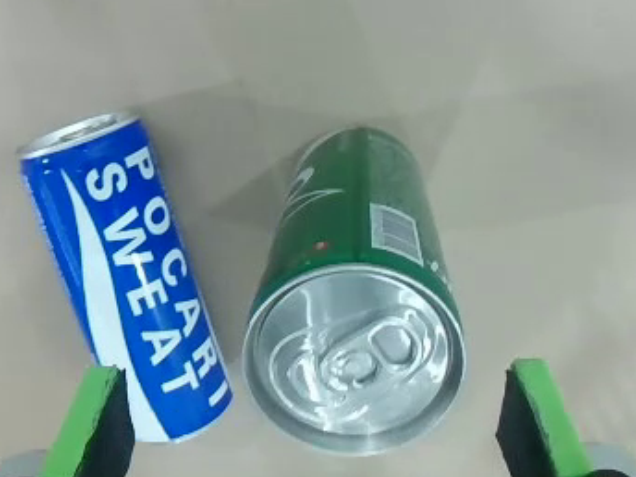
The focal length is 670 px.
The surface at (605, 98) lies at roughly 24.9cm from the camera.
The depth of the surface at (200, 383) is 26.7cm.
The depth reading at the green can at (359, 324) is 14.8cm.
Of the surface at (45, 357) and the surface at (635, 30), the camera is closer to the surface at (635, 30).
